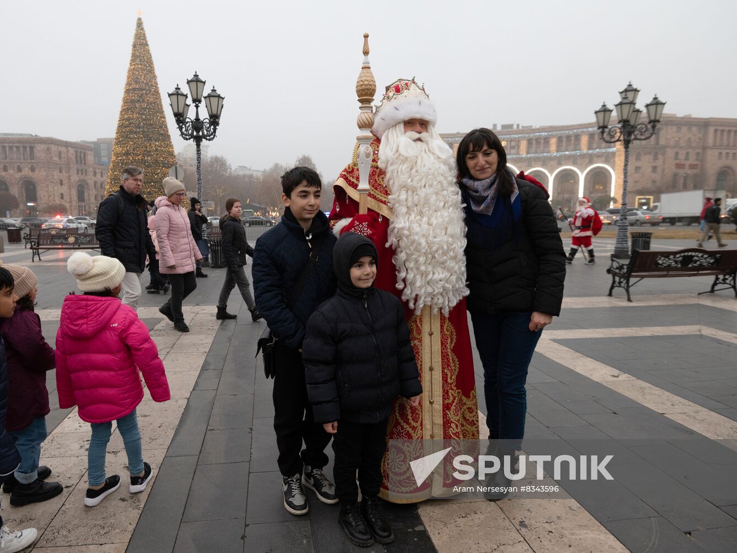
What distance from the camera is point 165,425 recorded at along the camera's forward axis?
3.45 m

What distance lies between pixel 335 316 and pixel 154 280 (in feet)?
26.7

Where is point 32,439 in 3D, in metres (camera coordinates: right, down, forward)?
(-1.79, 0.87, 2.53)

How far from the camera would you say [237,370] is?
4.67 meters

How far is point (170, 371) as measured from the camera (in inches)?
182

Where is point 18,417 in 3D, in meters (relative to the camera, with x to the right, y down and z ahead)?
(-1.78, 0.72, 2.41)

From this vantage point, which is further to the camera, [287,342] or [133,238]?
[133,238]

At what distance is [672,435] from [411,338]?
213cm

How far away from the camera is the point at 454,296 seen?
2437 mm

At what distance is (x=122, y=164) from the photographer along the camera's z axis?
23.6 metres

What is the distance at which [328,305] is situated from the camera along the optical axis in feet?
7.16

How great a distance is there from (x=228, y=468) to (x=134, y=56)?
2611 centimetres

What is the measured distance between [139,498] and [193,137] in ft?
40.7

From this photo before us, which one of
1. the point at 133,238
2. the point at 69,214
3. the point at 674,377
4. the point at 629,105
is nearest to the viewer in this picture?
the point at 674,377

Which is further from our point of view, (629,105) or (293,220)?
(629,105)

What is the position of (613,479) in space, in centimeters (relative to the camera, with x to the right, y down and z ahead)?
(141, 116, 271)

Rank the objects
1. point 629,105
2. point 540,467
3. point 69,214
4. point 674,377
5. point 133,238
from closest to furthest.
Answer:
1. point 540,467
2. point 674,377
3. point 133,238
4. point 629,105
5. point 69,214

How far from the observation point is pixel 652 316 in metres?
6.80

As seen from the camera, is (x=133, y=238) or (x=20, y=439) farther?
(x=133, y=238)

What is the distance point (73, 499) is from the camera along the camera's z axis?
2543 mm

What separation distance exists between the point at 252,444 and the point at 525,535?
70.2 inches

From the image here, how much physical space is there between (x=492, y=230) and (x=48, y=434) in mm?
3282

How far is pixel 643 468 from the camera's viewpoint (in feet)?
9.19
